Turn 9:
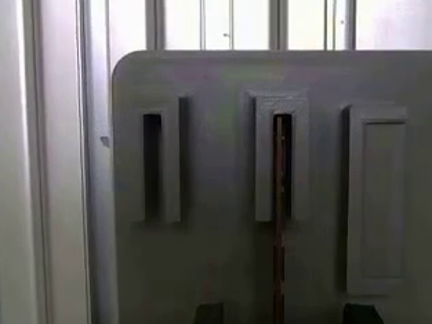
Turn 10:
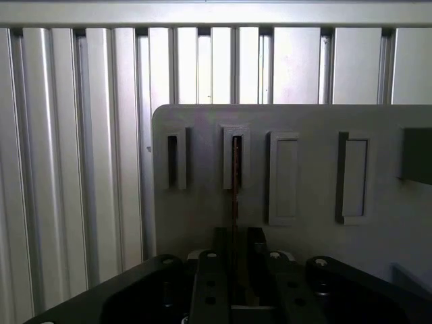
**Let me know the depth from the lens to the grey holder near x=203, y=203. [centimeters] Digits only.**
17.2

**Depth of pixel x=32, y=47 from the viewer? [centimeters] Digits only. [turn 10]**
16.9

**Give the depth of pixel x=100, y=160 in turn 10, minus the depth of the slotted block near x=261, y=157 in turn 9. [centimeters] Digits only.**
2.4

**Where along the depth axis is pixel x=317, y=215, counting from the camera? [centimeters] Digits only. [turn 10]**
17.4

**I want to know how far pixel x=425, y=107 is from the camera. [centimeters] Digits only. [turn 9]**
16.7

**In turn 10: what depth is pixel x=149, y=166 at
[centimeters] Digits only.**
17.9

